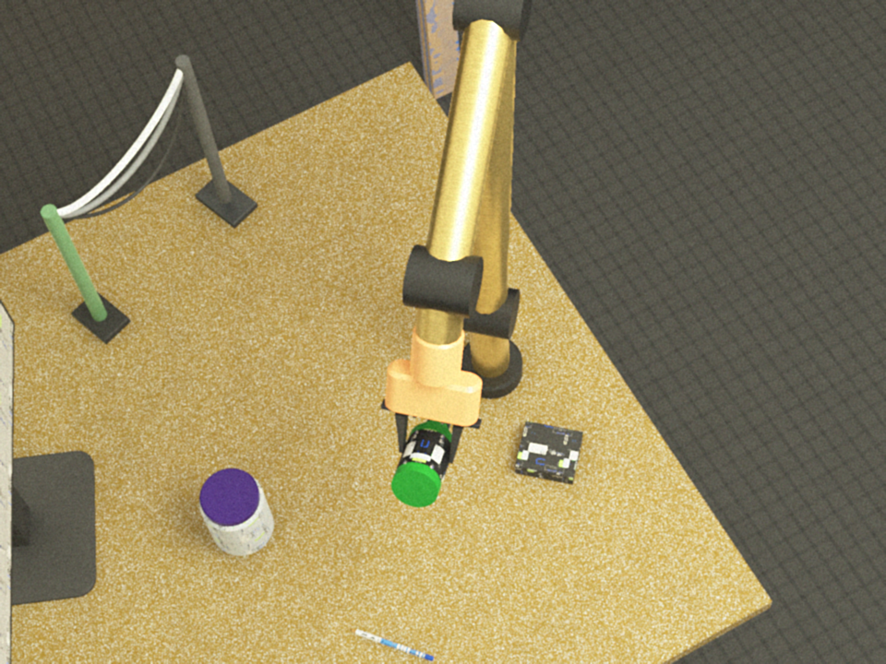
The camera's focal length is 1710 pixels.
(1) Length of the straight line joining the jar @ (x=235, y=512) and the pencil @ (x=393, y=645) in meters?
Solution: 0.28 metres
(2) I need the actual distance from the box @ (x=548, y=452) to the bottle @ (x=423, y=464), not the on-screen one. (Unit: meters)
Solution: 0.43 metres
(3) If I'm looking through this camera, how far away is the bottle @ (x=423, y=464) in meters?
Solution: 1.99 metres
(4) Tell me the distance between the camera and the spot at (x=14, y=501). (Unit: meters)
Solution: 2.33 metres
